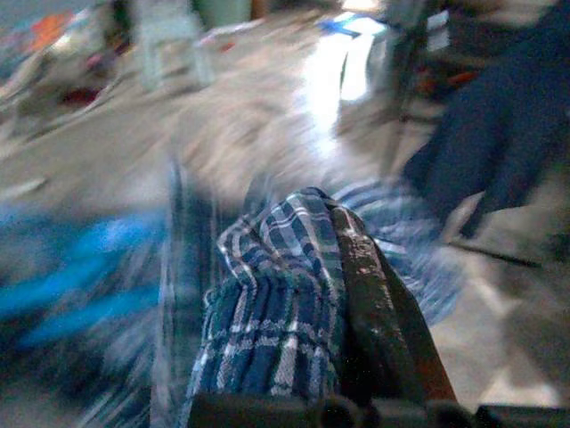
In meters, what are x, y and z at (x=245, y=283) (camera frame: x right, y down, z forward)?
(-0.009, 0.016, 0.080)

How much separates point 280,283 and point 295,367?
18 millimetres

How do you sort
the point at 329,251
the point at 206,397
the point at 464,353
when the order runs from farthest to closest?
the point at 464,353 → the point at 329,251 → the point at 206,397

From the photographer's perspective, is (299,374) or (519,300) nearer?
(299,374)

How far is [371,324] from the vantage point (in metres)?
0.06

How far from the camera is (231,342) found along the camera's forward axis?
0.07m

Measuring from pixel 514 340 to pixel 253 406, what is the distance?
1.08 metres

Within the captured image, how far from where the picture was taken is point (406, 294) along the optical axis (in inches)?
2.71

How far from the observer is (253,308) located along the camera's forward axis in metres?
0.07

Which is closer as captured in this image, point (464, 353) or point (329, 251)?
point (329, 251)

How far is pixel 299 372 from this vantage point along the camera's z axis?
6.2cm

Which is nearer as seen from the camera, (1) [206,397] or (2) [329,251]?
(1) [206,397]

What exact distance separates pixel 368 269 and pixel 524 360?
1.05 m

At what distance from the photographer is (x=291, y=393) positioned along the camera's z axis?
60 millimetres

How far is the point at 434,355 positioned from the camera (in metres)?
0.07

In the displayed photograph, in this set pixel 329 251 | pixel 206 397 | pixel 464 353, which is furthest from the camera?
pixel 464 353

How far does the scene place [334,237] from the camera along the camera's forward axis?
0.08 m

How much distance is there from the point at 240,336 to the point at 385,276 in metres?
0.03

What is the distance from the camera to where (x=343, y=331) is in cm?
6.5

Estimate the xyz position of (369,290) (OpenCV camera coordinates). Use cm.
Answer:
(1.6, 1.5, 6.7)

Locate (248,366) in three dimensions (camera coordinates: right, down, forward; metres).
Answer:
(-0.007, 0.029, 0.066)
